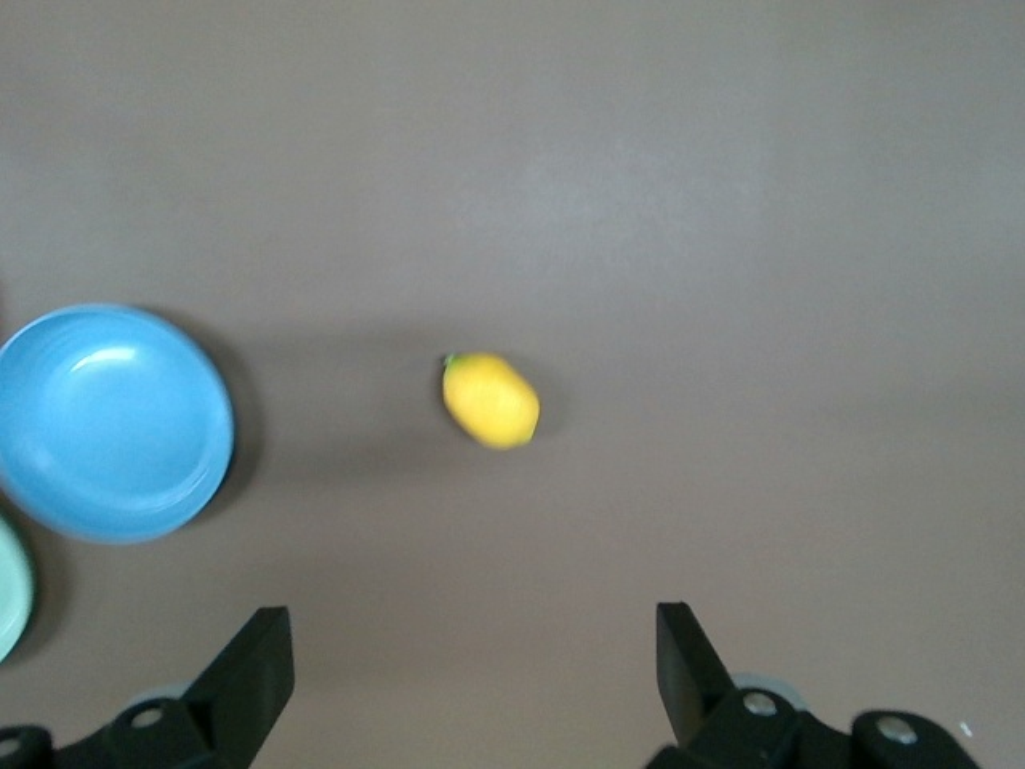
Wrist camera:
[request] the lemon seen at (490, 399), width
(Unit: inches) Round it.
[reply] 3
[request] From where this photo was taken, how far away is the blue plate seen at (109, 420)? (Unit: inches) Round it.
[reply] 21
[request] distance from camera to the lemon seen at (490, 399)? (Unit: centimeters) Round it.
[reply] 49
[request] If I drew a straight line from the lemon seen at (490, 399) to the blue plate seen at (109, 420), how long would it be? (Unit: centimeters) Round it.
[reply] 33
